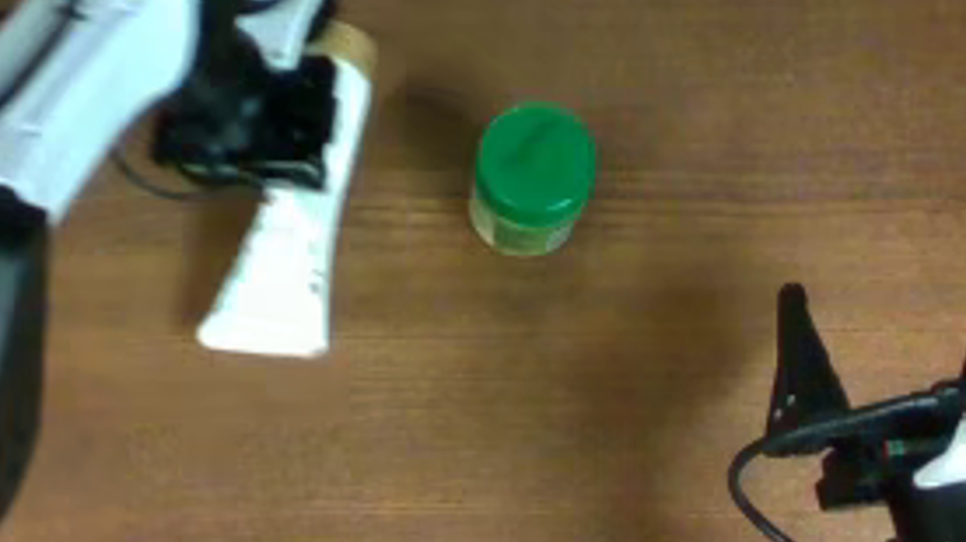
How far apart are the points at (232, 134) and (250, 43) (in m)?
0.049
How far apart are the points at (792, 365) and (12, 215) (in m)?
0.407
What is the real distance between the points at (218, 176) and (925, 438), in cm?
37.5
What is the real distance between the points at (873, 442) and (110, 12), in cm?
37.5
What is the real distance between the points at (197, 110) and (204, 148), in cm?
4.8
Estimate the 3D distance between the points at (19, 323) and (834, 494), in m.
0.401
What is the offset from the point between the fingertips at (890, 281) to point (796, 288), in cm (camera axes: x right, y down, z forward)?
-4.9, 0.2, -1.4
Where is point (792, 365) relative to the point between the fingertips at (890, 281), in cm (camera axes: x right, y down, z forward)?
-5.1, 3.9, -1.3
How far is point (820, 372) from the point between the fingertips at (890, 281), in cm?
8.3
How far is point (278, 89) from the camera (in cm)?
82.7
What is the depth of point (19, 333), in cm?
52.2
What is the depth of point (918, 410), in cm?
70.2
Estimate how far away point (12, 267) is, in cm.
50.7
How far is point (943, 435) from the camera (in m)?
0.697
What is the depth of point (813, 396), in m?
0.704
